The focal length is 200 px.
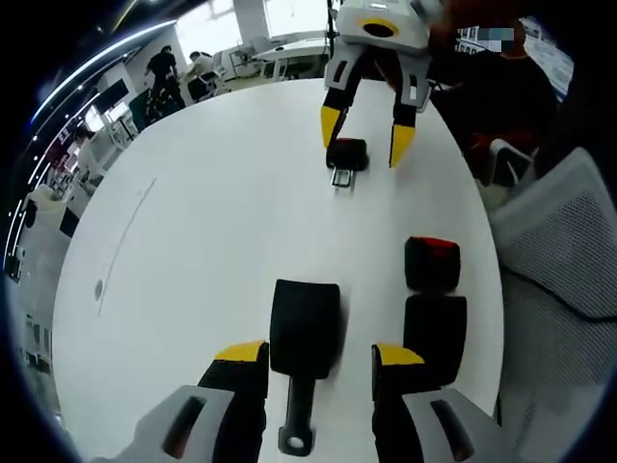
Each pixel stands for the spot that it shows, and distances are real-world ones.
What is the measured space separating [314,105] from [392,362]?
42.2 cm

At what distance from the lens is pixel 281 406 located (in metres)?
0.130

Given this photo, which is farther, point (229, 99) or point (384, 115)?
point (229, 99)

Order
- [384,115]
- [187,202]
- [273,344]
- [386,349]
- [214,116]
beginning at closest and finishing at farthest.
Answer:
[386,349] → [273,344] → [187,202] → [384,115] → [214,116]

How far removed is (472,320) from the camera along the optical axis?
14.3cm

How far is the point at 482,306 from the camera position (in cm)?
14.7

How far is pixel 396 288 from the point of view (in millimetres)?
168

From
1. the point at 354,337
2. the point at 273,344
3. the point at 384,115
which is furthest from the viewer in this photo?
the point at 384,115

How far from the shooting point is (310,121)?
0.999ft

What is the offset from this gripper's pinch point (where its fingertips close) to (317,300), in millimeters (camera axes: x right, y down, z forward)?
(-3, -19, 27)

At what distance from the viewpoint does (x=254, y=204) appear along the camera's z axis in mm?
227

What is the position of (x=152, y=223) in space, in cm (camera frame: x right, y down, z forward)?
(-25.3, -3.5, 23.9)

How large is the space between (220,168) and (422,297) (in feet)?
1.006

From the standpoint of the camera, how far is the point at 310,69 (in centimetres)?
180.4

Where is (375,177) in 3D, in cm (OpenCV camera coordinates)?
(7.1, -8.3, 22.9)

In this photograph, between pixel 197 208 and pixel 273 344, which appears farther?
pixel 197 208

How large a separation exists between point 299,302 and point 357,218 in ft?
0.352

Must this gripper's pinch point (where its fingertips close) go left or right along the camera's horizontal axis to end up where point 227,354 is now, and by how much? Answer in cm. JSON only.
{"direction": "left", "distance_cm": 4.7}

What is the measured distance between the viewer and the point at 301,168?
0.812ft

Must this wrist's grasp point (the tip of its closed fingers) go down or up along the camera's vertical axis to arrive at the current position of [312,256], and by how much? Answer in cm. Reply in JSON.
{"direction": "up", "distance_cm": 4.9}

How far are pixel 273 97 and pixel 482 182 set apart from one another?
793 millimetres

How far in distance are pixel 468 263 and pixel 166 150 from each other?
59.3 cm

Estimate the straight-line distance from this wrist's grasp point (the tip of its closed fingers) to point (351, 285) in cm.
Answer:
6.9

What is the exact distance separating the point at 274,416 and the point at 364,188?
0.249m

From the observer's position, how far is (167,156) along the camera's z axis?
32.8 centimetres

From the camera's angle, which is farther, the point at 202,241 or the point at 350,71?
the point at 202,241

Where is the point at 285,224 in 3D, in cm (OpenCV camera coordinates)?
(-3.2, -2.2, 21.0)
